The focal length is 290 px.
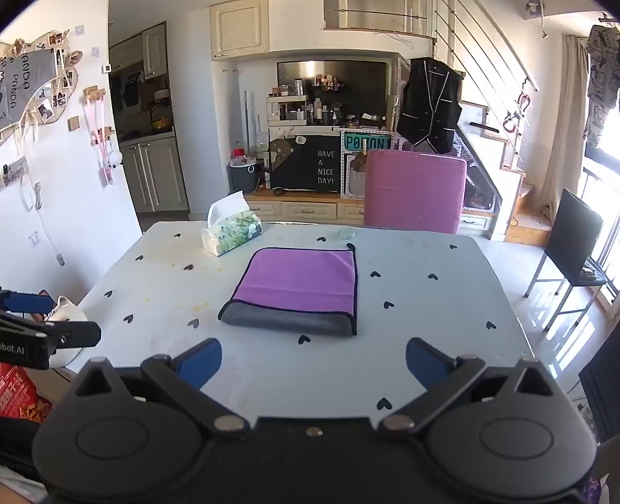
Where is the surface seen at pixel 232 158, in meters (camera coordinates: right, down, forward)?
(-0.757, -0.995, 2.397)

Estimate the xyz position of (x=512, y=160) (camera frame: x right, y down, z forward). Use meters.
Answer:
(1.624, -0.896, 1.859)

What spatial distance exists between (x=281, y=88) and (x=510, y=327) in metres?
2.244

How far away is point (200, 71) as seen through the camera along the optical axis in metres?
1.758

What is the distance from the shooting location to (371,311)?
633 millimetres

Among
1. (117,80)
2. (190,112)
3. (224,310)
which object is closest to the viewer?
(224,310)

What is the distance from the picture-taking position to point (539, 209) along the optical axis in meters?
2.393

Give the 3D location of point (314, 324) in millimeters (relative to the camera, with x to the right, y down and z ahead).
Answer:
(-3, 115, 589)

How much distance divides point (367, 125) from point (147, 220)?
2359 millimetres

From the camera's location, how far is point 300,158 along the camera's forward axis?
2243mm

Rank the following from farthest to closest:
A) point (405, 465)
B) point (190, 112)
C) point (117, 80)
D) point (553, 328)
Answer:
1. point (117, 80)
2. point (190, 112)
3. point (553, 328)
4. point (405, 465)

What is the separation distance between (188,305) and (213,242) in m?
0.217

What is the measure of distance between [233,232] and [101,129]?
0.961m

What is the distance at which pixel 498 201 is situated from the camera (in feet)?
6.887

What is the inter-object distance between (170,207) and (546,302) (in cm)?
345.5

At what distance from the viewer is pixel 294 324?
0.592 metres

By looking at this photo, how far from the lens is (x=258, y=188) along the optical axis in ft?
8.300

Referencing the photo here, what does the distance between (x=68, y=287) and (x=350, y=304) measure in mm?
1210

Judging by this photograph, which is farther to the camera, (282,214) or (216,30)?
(282,214)

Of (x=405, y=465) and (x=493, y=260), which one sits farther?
(x=493, y=260)

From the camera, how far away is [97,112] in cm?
91.3

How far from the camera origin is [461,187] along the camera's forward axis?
1894 millimetres

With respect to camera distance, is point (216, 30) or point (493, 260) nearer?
point (216, 30)
